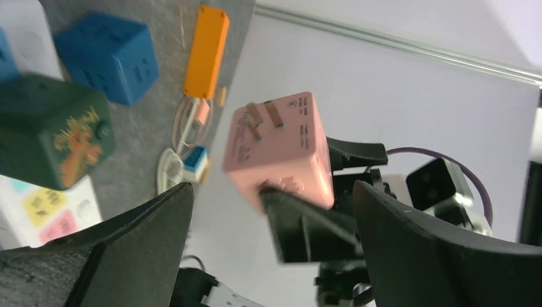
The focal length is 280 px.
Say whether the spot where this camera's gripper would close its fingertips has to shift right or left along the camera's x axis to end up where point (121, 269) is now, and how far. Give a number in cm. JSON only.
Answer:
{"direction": "left", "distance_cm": 4.3}

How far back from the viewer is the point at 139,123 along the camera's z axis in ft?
1.31

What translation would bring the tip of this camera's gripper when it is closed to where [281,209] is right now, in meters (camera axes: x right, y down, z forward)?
(0.006, 0.016, 0.026)

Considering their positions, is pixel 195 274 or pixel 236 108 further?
pixel 236 108

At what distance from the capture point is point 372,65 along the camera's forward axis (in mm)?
864

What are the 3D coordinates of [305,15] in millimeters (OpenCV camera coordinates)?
(93, -436, 866)

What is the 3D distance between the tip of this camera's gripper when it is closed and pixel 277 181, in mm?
18

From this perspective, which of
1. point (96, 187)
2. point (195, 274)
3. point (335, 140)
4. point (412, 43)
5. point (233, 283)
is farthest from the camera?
point (412, 43)

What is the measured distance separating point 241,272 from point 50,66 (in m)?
0.72

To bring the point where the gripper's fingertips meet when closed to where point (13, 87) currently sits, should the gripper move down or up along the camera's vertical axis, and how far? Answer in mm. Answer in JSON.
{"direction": "up", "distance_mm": 60}

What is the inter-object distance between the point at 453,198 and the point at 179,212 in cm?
21.1

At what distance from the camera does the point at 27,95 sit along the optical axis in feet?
0.54

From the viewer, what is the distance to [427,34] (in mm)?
825

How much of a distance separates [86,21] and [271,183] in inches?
9.36

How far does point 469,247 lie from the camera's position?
65 mm

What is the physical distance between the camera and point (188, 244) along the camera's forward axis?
808 millimetres

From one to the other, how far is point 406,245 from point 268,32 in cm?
89.4

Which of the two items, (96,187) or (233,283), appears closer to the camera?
(96,187)

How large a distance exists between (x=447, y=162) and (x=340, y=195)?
96mm

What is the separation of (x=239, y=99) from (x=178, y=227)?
2.483 feet

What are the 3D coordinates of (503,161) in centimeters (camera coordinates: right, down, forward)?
(69.2, 2.2, 83.1)

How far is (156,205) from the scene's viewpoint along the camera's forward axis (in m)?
0.11

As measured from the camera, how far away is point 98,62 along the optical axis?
0.24 metres

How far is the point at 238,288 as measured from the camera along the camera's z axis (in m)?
0.79

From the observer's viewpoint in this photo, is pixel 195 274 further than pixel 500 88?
No

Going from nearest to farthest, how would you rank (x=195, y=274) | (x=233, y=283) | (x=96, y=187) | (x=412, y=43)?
(x=96, y=187) → (x=195, y=274) → (x=233, y=283) → (x=412, y=43)

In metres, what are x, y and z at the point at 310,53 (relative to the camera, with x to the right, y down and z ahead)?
(0.112, -0.318, 0.869)
